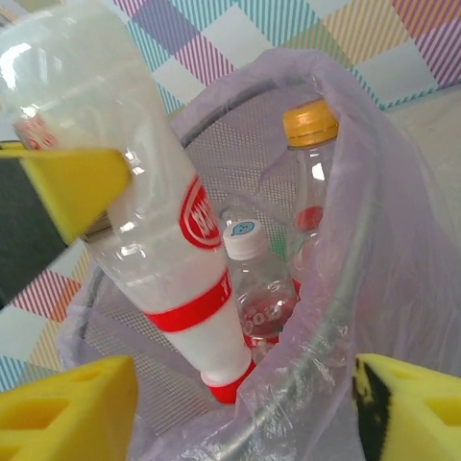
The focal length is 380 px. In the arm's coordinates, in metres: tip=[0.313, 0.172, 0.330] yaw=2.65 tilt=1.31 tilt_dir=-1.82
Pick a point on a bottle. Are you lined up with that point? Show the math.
Bottle: pixel (76, 86)
Spot straight below the gripper: right of the picture
Error right in the picture: about -0.022 m
Error up in the picture: about 0.090 m
Picture right, in the arm's axes = (cos(yaw), sin(yaw)) = (cos(2.65), sin(2.65)) = (-0.882, 0.472)
Picture up, in the arm's axes = (-sin(yaw), cos(yaw)) = (-0.472, -0.882)
Move = error right * picture right + error up * picture up = -0.022 * (-0.882, 0.472) + 0.090 * (-0.472, -0.882) = (-0.023, -0.090) m
New position = tip + move = (0.313, 0.172) + (-0.023, -0.090) = (0.290, 0.082) m
Distance to move = sqrt((-0.023)^2 + (-0.090)^2) = 0.093 m
Lined up (within 0.02 m)? 0.093 >= 0.02, so no
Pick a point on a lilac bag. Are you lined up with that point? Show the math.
Lilac bag: pixel (360, 283)
Spot straight below the gripper: right of the picture
Error right in the picture: about 0.021 m, after correcting for the viewing angle (in raw pixels, the point is left of the landing spot)
Error up in the picture: about 0.035 m
Picture right, in the arm's axes = (cos(yaw), sin(yaw)) = (cos(2.65), sin(2.65)) = (-0.882, 0.472)
Picture up, in the arm's axes = (-sin(yaw), cos(yaw)) = (-0.472, -0.882)
Move = error right * picture right + error up * picture up = 0.021 * (-0.882, 0.472) + 0.035 * (-0.472, -0.882) = (-0.035, -0.021) m
New position = tip + move = (0.313, 0.172) + (-0.035, -0.021) = (0.278, 0.151) m
Distance to move = sqrt((-0.035)^2 + (-0.021)^2) = 0.041 m
Lined up (within 0.02 m)? 0.041 >= 0.02, so no
